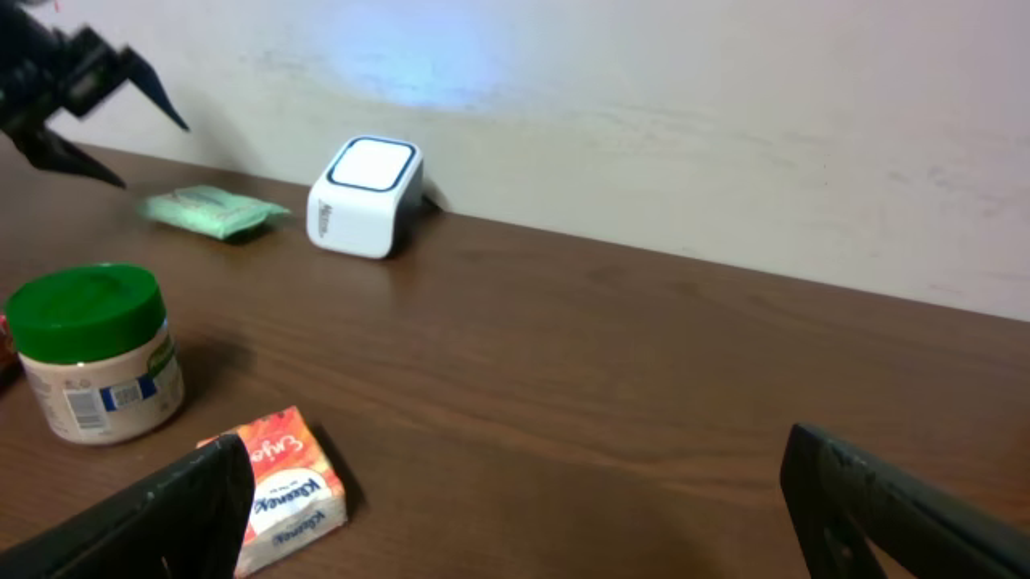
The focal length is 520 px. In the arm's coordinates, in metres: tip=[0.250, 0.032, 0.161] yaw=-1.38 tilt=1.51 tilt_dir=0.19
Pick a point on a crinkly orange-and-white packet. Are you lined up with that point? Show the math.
Crinkly orange-and-white packet: pixel (298, 509)
Spot straight below the gripper: below the image
Gap right in the image ≈ -0.084 m
Gap up in the image ≈ 0.093 m
Image right, in the arm's axes = (cos(yaw), sin(yaw)) = (cos(-1.38), sin(-1.38)) = (0.190, -0.982)
Image up, in the arm's axes = (-sin(yaw), cos(yaw)) = (0.982, 0.190)
Move = gap right × image right + gap up × image up = -0.084 × (0.190, -0.982) + 0.093 × (0.982, 0.190) = (0.075, 0.100) m
Target = tip + move = (0.250, 0.032) + (0.075, 0.100) = (0.325, 0.132) m
Distance to move = √(0.075² + 0.100²) = 0.125 m
Lined up (within 0.02 m)? 0.125 ≥ 0.02, so no
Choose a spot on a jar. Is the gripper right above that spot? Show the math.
Jar: pixel (94, 346)
Spot straight below the gripper: below the image
Gap right in the image ≈ -0.198 m
Gap up in the image ≈ 0.141 m
Image right, in the arm's axes = (cos(yaw), sin(yaw)) = (cos(-1.38), sin(-1.38)) = (0.190, -0.982)
Image up, in the arm's axes = (-sin(yaw), cos(yaw)) = (0.982, 0.190)
Move = gap right × image right + gap up × image up = -0.198 × (0.190, -0.982) + 0.141 × (0.982, 0.190) = (0.101, 0.221) m
Target = tip + move = (0.250, 0.032) + (0.101, 0.221) = (0.351, 0.253) m
Distance to move = √(0.101² + 0.221²) = 0.243 m
Lined up (within 0.02 m)? 0.243 ≥ 0.02, so no
